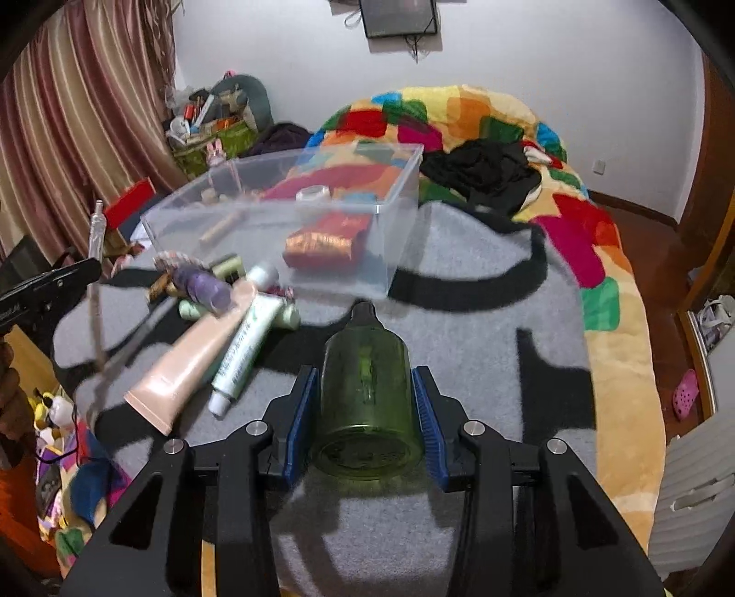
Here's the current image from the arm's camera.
(1) Between the red-gold packet near [321, 244] and the white-green tube near [243, 345], which is further from where the shot was taken?
Solution: When the white-green tube near [243, 345] and the red-gold packet near [321, 244] are compared by camera distance, the farther is the red-gold packet.
(2) Which one's further back, the colourful quilt near [459, 120] or the grey blanket near [482, 294]?
Solution: Looking at the colourful quilt near [459, 120] and the grey blanket near [482, 294], the one further back is the colourful quilt.
(3) Tell me how far into the scene the purple bottle near [206, 285] sits, measured from the camera. Give it in centimetres.
Solution: Relative to the camera, the purple bottle near [206, 285] sits at a depth of 17.1 centimeters.
(4) How far does the camera sit from the peach tube near [192, 358]? Give it in centimetres.
Solution: The image puts the peach tube near [192, 358] at a depth of 14.5 centimeters.
(5) Tell me if pixel [215, 484] is nearer to the camera than 2.7 centimeters.
Solution: No.
